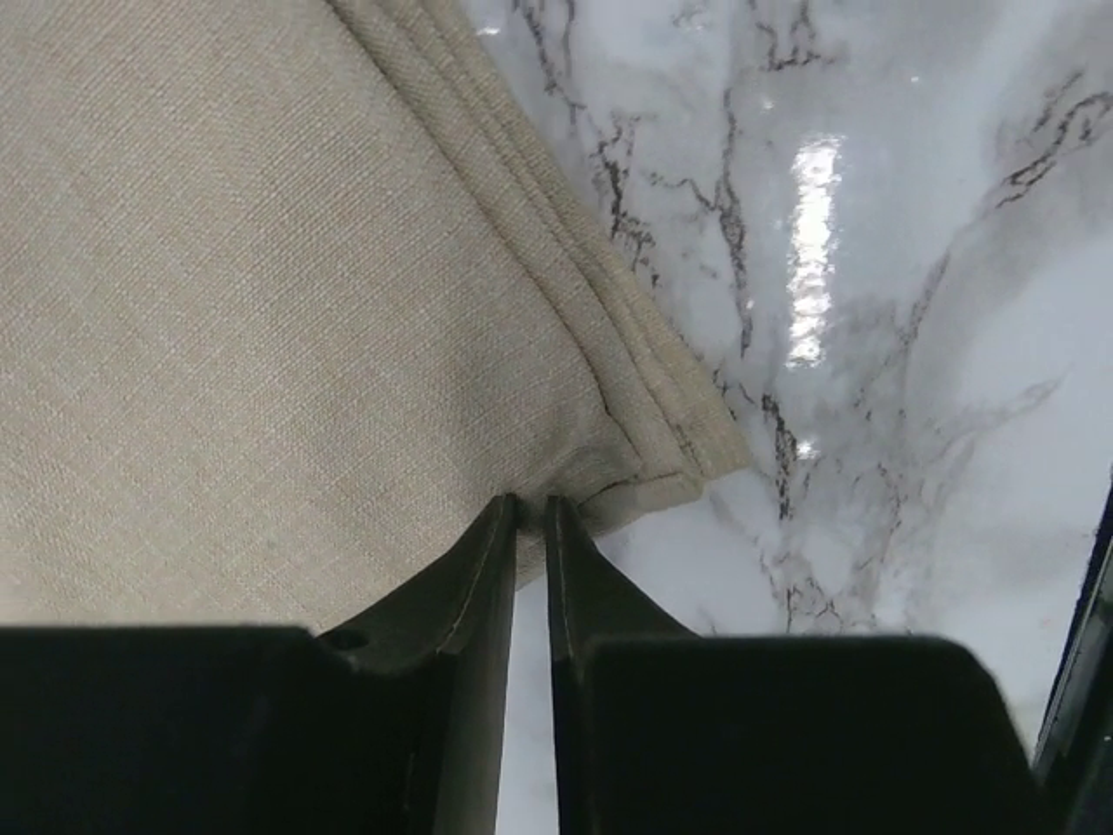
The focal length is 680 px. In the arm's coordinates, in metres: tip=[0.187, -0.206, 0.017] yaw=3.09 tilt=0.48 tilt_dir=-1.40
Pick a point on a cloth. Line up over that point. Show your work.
Cloth: at (319, 312)
Where the gripper would land: (532, 509)
Gap right in the image ≈ -0.041 m
Gap up in the image ≈ 0.044 m
Image right, in the arm's axes = (cos(yaw), sin(yaw)) = (cos(3.09), sin(3.09)) = (-0.999, 0.052)
Image up, in the arm's axes = (-sin(yaw), cos(yaw)) = (-0.052, -0.999)
Move = gap right × image right + gap up × image up = -0.041 × (-0.999, 0.052) + 0.044 × (-0.052, -0.999) = (0.039, -0.046) m
Goal = tip + move = (0.187, -0.206) + (0.039, -0.046) = (0.226, -0.252) m
Length of the move = √(0.039² + (-0.046)²) = 0.060 m
Lined up already (within 0.02 m)? 0.060 ≥ 0.02, so no
